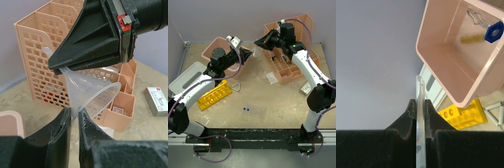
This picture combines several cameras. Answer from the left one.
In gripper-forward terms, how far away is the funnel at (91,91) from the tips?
0.9 cm.
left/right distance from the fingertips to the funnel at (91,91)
1.6 cm right.
